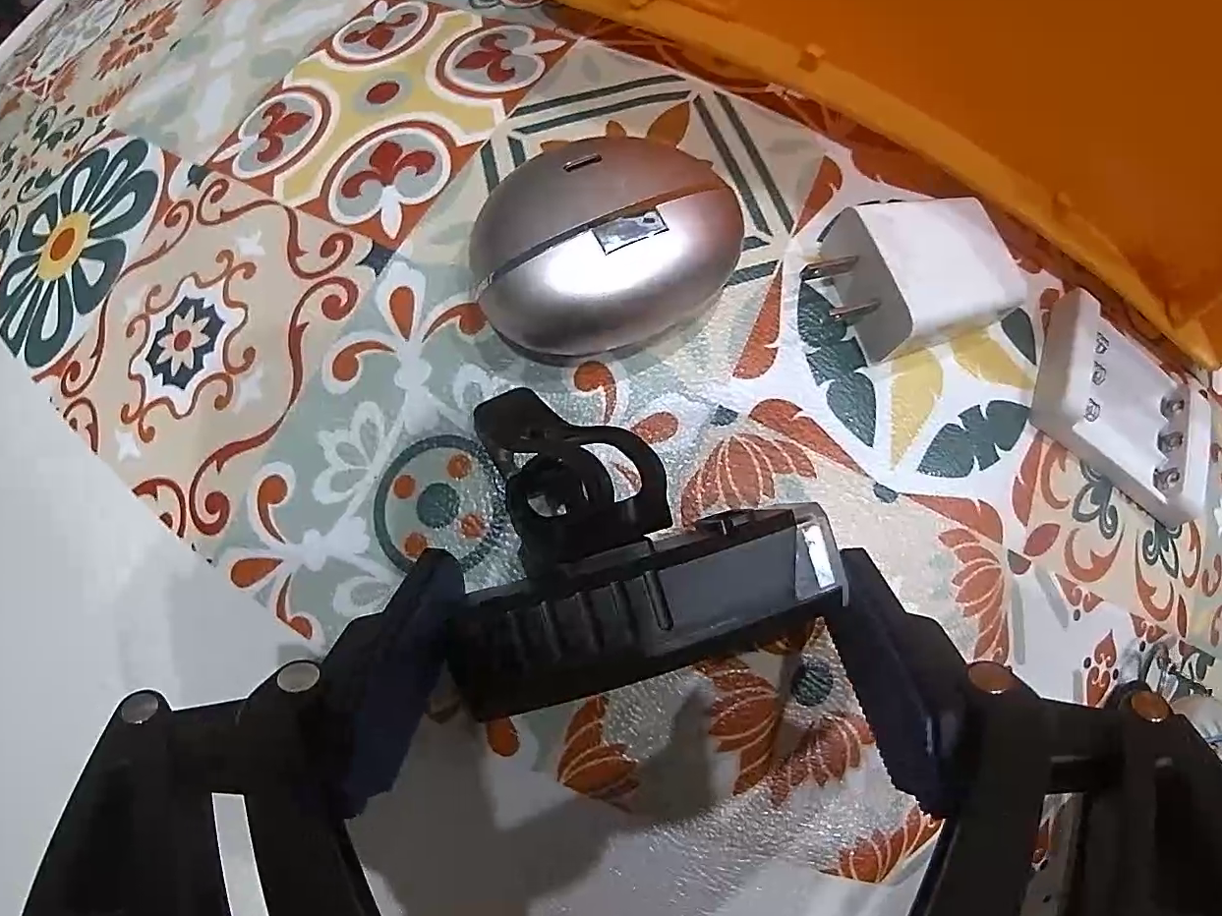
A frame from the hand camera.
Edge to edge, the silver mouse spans 6 cm.
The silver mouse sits 12 cm from the camera.
